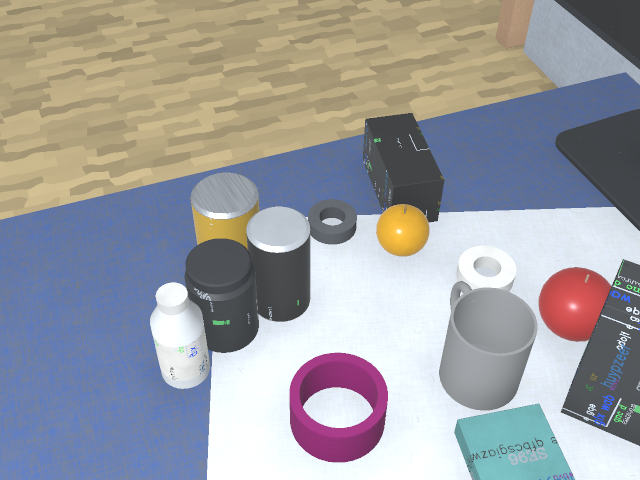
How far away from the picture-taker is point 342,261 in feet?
3.152

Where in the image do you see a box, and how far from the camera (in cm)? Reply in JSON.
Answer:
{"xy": [402, 164], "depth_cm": 97.5}

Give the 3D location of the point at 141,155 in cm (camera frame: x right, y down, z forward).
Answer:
(-50.1, -23.7, 226.2)

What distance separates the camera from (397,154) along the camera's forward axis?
988 mm

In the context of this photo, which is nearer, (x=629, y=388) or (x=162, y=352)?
(x=629, y=388)

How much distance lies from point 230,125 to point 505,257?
60.51 inches

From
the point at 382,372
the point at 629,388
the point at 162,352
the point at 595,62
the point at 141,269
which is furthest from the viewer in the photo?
the point at 595,62

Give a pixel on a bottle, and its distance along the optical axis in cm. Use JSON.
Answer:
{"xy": [179, 337], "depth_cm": 77.5}

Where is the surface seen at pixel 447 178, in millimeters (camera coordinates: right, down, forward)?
(169, -81, 1065)

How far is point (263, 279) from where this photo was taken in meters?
0.846

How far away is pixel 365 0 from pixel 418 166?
2027 mm

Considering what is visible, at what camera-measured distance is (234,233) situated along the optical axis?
87.7cm

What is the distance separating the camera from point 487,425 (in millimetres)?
780

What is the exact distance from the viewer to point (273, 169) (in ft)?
3.523

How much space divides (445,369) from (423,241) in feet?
0.577

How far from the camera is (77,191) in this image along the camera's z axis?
2.158 metres

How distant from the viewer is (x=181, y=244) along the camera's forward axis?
3.208 ft

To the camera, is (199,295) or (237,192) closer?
(199,295)

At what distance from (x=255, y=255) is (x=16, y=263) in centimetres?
32.0
